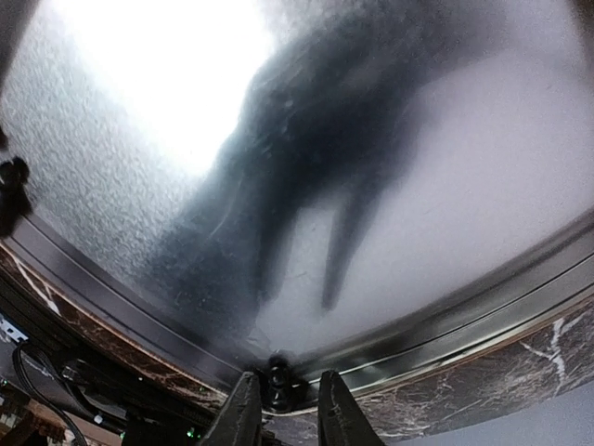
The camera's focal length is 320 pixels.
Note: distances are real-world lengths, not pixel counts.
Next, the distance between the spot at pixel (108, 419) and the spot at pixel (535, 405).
366 millimeters
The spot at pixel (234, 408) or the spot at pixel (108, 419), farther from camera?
the spot at pixel (108, 419)
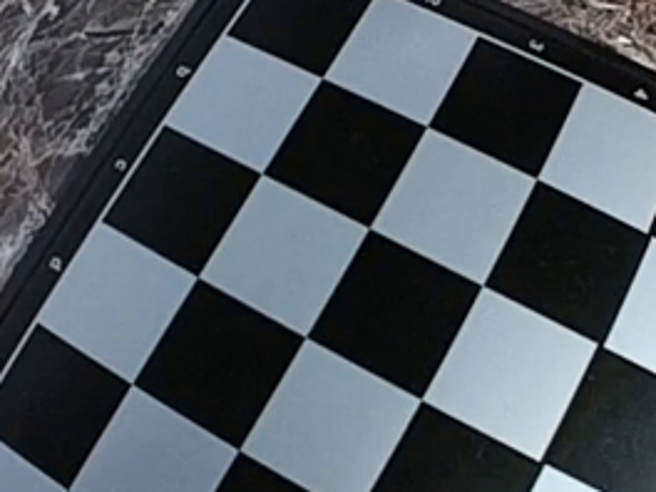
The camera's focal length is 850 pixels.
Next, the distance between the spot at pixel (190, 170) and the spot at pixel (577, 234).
101 millimeters
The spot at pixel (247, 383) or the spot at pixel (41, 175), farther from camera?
the spot at pixel (41, 175)
